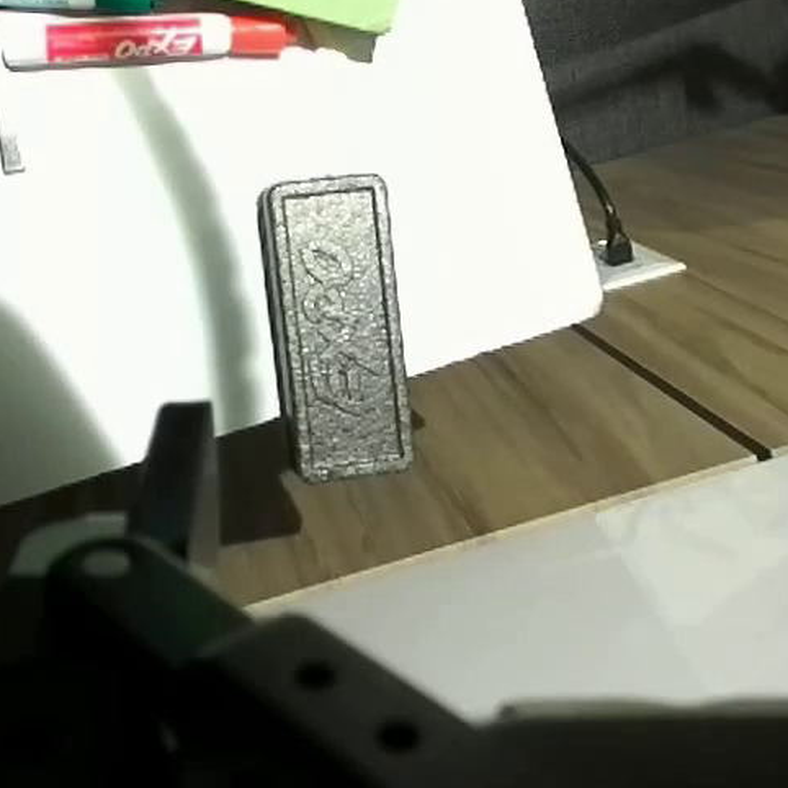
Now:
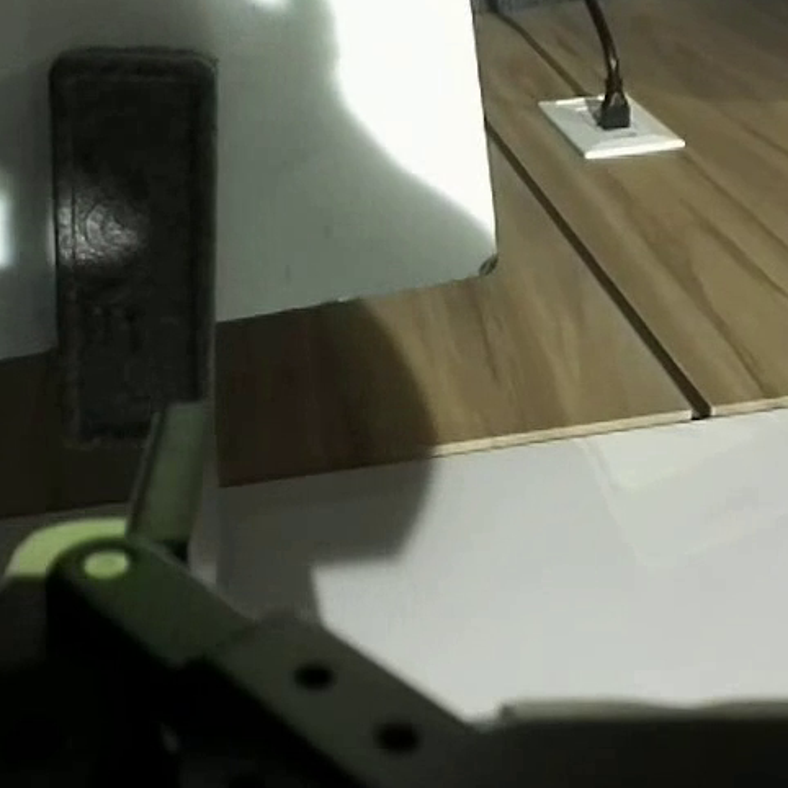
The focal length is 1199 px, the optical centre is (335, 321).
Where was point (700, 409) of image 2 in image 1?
[761, 453]
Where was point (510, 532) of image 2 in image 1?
[631, 562]
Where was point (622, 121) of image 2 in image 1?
[626, 257]
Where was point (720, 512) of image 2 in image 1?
out of view
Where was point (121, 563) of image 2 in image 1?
on the gripper
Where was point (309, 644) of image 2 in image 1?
on the gripper
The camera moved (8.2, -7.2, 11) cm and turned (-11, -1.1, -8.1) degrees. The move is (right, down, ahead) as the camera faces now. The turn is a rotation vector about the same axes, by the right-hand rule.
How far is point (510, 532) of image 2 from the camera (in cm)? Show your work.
Match in image 1: (631, 562)
Lens distortion: small
Without the rotation = (631, 562) rotated by (11, 1.1, 8.1) degrees = (628, 370)
Parallax in y = 370 - 532 = -162 px
Pixels from centre = 370 - 321 = 49 px
Depth = (focal length · move down - pixels from centre · move ahead) / parallax = (1199 · (-7.2) - 49 · 11) / (-162) = (-8632.8 - 539) / (-162) = -9171.8 / (-162) = 56.6 cm
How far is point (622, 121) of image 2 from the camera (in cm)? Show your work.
Match in image 1: (626, 257)
Lens distortion: small
Without the rotation = (626, 257) rotated by (11, 1.1, 8.1) degrees = (681, 66)
Parallax in x = 681 - 622 = 59 px
Pixels from centre = 681 - 335 = 346 px
Depth = (focal length · move right - pixels from centre · move ahead) / parallax = (1199 · 8.2 - 346 · 11) / 59 = (9831.8 - 3806) / 59 = 6025.8 / 59 = 102.1 cm
